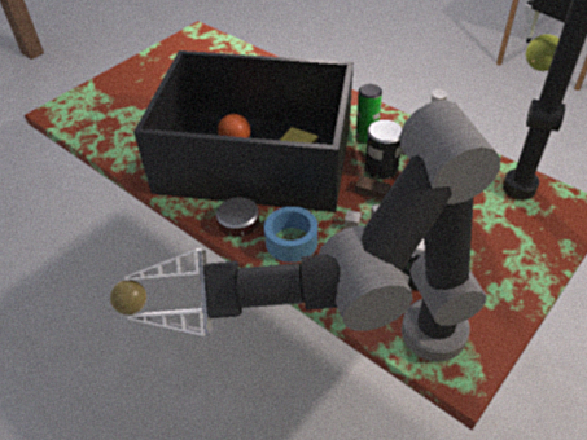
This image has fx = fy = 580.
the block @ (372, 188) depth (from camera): 1.2 m.
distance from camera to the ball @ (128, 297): 0.7 m.
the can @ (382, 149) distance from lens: 1.2 m.
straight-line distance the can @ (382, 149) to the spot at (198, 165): 0.4 m.
